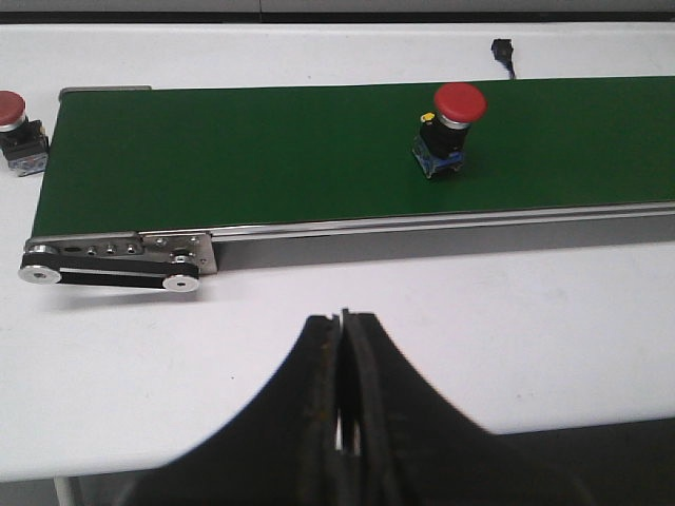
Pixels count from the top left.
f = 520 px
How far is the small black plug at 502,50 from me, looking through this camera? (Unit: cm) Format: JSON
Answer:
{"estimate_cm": 60}
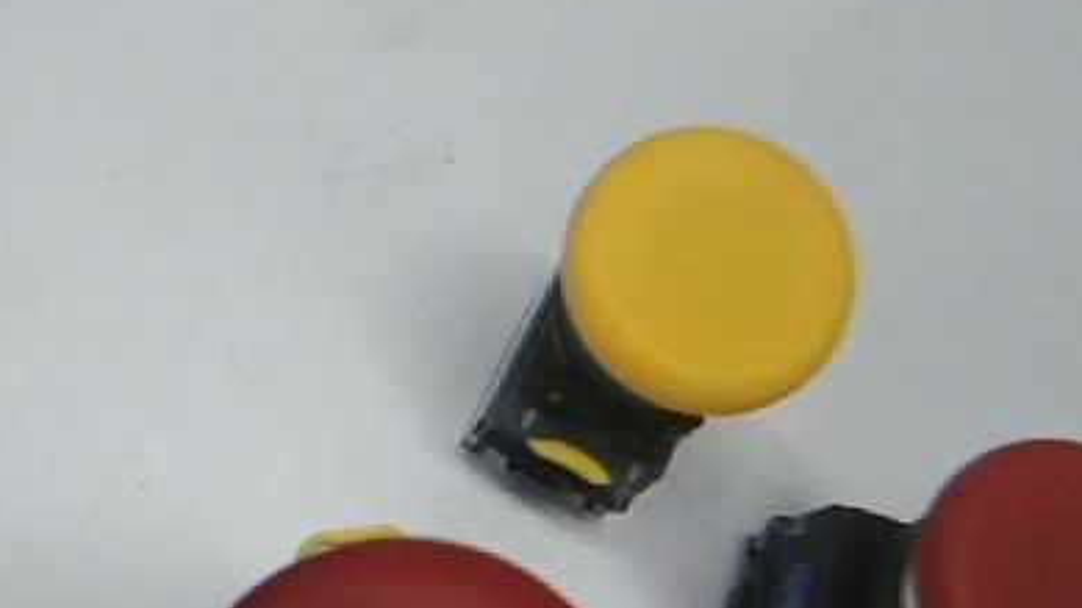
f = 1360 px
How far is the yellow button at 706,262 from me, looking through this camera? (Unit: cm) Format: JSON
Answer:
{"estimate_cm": 17}
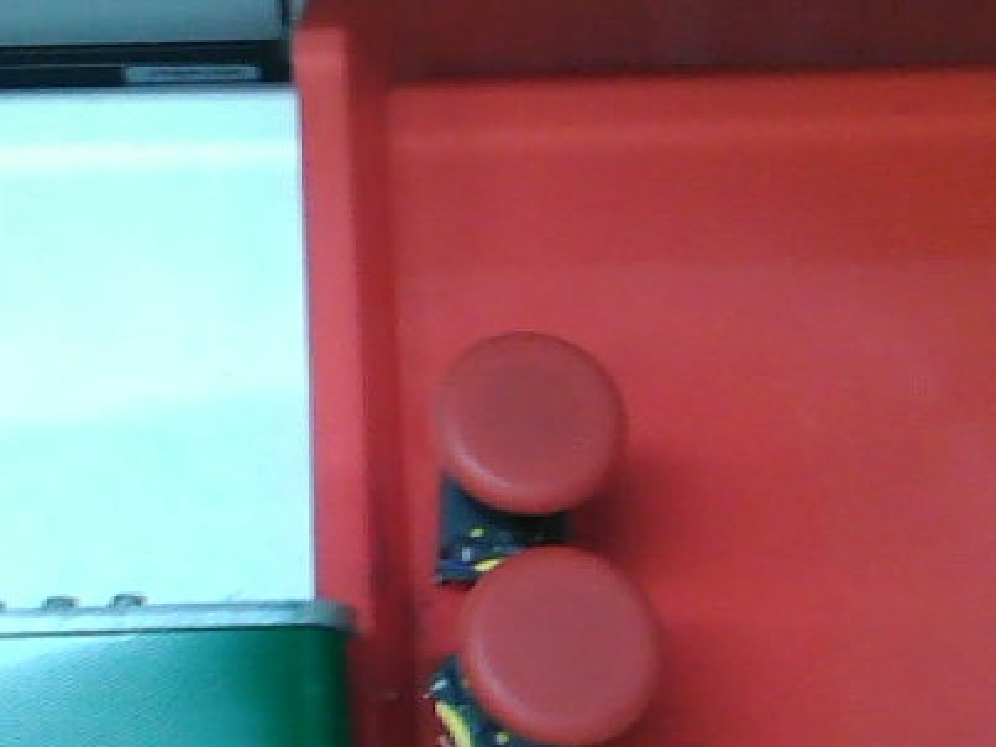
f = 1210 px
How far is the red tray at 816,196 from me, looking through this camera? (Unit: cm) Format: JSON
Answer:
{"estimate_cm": 34}
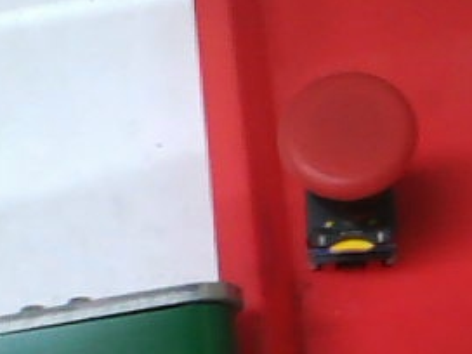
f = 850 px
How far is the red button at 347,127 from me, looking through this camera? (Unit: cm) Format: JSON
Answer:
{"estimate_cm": 24}
